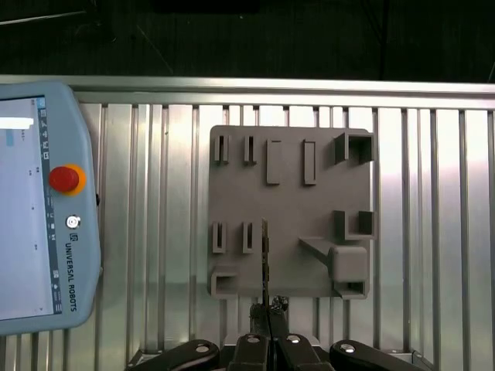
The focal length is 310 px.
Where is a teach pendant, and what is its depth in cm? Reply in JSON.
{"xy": [39, 209], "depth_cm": 35.8}
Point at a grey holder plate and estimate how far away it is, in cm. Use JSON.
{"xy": [294, 232], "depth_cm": 39.0}
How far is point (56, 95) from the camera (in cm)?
36.0
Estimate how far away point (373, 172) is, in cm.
40.1
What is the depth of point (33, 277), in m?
0.356
